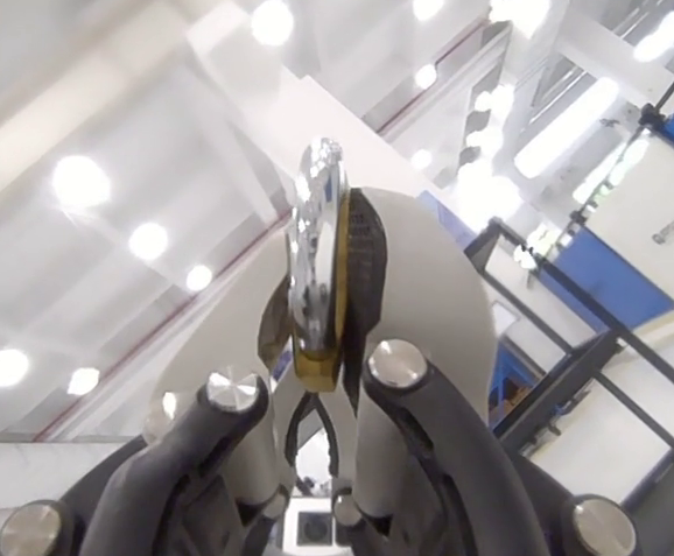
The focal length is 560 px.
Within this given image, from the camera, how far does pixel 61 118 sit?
325.3 centimetres

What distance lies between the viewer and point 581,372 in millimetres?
1249

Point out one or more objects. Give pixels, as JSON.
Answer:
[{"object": "padlock", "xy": [318, 316]}]

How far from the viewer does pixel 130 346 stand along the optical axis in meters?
5.50

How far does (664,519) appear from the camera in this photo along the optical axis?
3.735 ft

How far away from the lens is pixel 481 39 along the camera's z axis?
533.3cm

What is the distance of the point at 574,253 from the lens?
4.06m

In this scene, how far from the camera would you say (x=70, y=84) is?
328.5 centimetres

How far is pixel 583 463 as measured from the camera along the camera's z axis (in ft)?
11.23
